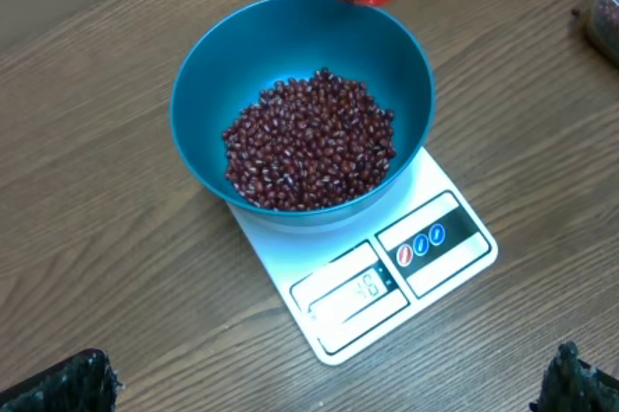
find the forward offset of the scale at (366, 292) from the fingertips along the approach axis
19.3 centimetres in the pointing direction.

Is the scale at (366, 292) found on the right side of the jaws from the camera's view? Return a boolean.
True

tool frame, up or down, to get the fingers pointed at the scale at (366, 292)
Move down.

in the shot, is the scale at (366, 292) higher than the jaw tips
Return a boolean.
True.

